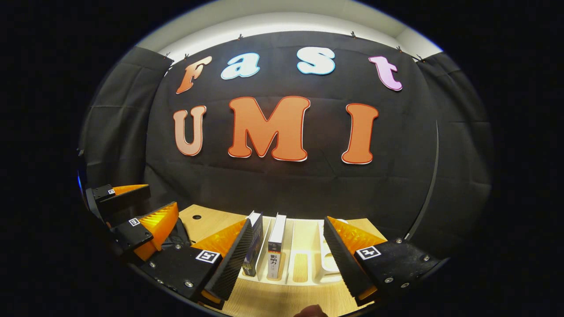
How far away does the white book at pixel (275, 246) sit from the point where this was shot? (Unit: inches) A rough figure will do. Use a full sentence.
The white book at pixel (275, 246) appears at a camera distance of 10 inches.

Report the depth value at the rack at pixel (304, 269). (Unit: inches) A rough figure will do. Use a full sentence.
In camera coordinates, the rack at pixel (304, 269) has a depth of 13 inches.

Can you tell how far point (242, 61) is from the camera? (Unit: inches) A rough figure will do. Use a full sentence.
The photo places point (242, 61) at a depth of 21 inches.

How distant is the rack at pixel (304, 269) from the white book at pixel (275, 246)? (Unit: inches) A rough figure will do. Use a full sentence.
In the real scene, the white book at pixel (275, 246) and the rack at pixel (304, 269) are separated by 9 inches, point to point.

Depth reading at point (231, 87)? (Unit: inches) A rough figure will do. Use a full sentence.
Measured from the camera, point (231, 87) is 22 inches away.

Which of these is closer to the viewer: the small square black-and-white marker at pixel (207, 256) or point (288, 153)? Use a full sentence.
Of the two, the small square black-and-white marker at pixel (207, 256) and point (288, 153), the one nearest the camera is the small square black-and-white marker at pixel (207, 256).

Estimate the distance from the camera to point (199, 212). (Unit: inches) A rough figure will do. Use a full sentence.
The distance between the camera and point (199, 212) comes out to 27 inches.

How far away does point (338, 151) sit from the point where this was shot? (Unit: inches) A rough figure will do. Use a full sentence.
From where the picture was taken, point (338, 151) is about 22 inches away.

